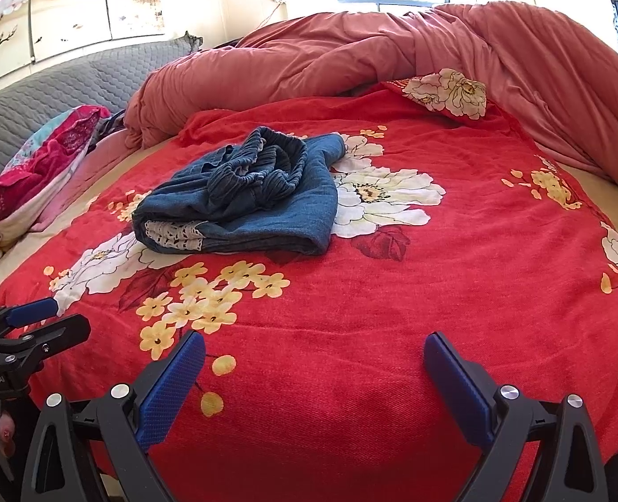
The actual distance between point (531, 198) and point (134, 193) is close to twenty-two inches.
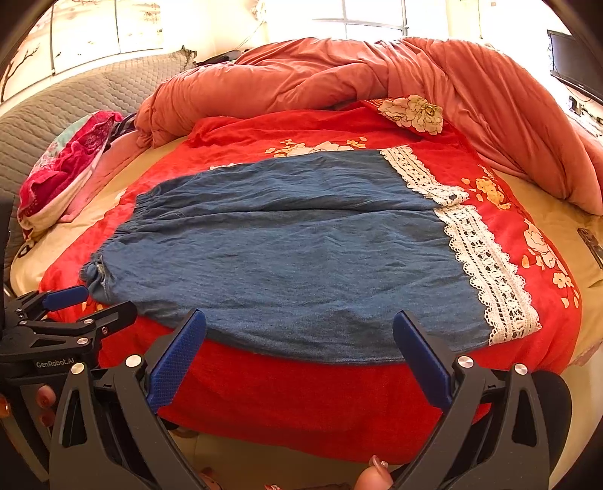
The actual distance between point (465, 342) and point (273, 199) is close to ten inches.
